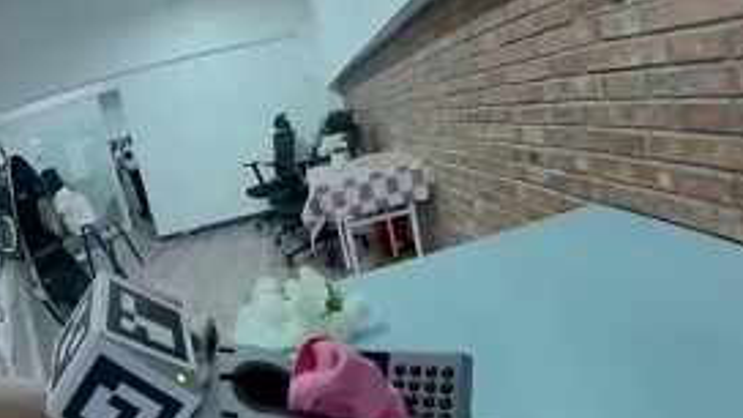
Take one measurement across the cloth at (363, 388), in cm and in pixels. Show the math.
Actual span ≈ 7.8 cm
Edges: (294, 371), (403, 398)
Span in pixels = √((403 − 294)² + (398 − 371)²) = 112 px
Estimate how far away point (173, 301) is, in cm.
25.4
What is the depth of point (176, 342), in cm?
21.8
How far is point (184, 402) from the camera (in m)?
0.19
